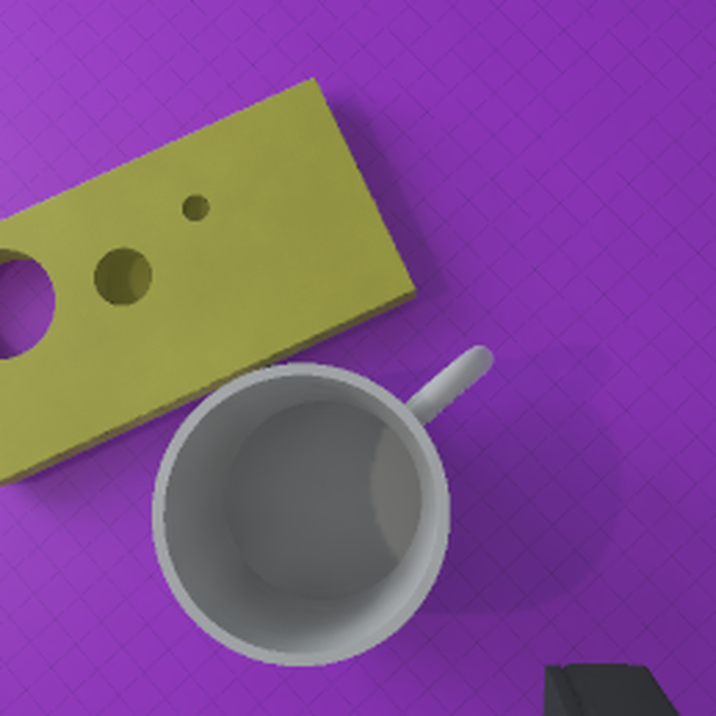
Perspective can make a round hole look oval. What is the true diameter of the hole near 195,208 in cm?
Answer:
~1.2 centimeters.
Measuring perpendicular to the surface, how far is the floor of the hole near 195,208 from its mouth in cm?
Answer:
~0.7 centimeters.
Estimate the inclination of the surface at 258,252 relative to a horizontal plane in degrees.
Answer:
~0°.
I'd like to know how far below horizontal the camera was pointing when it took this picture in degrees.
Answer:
~82°.
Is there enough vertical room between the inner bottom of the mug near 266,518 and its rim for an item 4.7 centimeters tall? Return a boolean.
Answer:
True
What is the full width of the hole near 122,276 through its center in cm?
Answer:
~2.4 centimeters.
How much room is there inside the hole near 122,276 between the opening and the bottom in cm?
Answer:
~1.4 centimeters.
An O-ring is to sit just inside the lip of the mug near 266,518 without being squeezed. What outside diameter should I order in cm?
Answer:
~8.9 centimeters.
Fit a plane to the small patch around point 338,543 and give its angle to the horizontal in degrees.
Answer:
~0°.
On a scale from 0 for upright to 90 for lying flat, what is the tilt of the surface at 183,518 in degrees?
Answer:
~1°.
